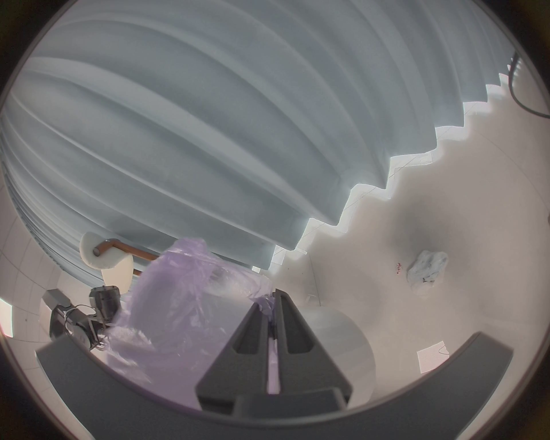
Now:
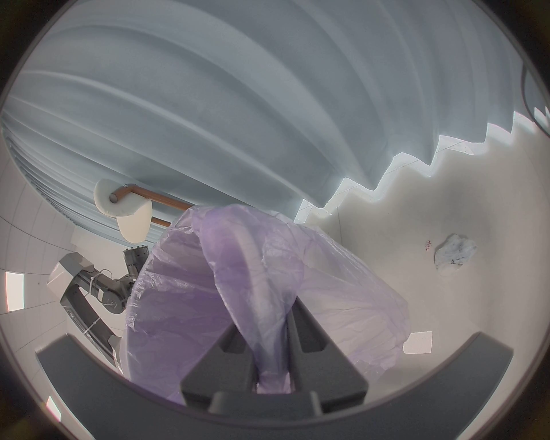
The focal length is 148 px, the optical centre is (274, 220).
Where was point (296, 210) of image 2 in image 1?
[270, 255]
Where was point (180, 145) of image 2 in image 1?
[154, 205]
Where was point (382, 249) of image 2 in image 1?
[354, 280]
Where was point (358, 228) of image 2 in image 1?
[329, 264]
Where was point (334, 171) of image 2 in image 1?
[297, 214]
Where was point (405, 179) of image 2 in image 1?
[365, 208]
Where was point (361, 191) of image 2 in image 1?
[327, 228]
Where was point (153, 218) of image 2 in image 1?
[135, 271]
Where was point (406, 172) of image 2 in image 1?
[366, 201]
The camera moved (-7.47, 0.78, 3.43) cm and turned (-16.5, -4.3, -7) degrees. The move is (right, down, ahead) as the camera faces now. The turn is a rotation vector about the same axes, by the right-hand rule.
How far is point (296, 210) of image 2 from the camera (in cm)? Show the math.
In image 1: (270, 255)
Lens distortion: small
Corrected for the turn = (270, 255) rotated by (16.5, 4.3, 7) degrees = (280, 212)
Parallax in x = 280 - 296 = -16 px
Pixels from centre = 280 - 274 = 6 px
Depth = (focal length * move right - pixels from centre * move ahead) / parallax = (148 * (-7.47) - 6 * 3.43) / (-16) = (-1105.56 - 20.58) / (-16) = -1126.14 / (-16) = 70.4 cm
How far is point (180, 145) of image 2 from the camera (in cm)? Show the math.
In image 1: (154, 205)
Lens distortion: too large to triangulate
Estimated depth ≈ 36.9 cm
